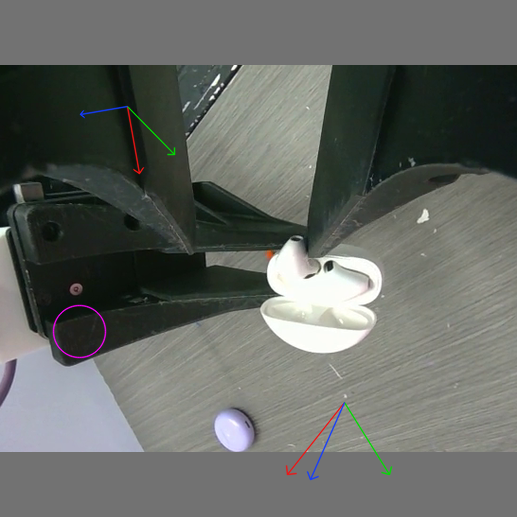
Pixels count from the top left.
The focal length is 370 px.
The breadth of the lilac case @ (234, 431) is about 0.050 meters.
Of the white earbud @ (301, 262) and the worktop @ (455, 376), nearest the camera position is the white earbud.
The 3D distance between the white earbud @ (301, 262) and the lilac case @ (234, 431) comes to 0.306 meters.
